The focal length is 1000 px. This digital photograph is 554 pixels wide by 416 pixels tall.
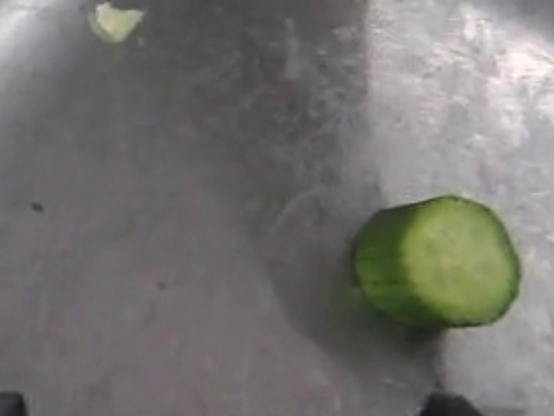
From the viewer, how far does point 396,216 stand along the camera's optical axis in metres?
0.213

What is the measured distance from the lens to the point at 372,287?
20.8 cm

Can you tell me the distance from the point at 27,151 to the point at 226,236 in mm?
43

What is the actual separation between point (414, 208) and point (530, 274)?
0.036 m

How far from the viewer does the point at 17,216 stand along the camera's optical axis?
186 mm

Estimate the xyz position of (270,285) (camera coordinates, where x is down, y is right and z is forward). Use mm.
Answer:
(16, -1, 203)

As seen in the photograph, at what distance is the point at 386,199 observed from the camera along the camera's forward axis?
0.222 meters

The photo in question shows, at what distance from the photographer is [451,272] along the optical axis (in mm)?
205

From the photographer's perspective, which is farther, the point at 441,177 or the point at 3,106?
the point at 441,177

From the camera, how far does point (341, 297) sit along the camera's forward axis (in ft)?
0.684

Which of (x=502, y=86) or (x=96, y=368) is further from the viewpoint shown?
(x=502, y=86)

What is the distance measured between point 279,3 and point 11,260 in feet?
0.290

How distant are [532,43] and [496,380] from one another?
0.087 meters

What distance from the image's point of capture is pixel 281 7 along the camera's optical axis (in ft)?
0.750

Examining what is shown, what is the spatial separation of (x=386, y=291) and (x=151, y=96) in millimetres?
63

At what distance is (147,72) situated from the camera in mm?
209

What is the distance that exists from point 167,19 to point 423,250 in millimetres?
74

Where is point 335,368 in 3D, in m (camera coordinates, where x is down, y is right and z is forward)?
(0.032, 0.012, 0.201)

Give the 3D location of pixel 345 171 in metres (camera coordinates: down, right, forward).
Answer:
(-0.008, 0.015, 0.221)

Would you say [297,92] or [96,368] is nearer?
[96,368]

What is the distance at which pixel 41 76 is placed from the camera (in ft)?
0.650
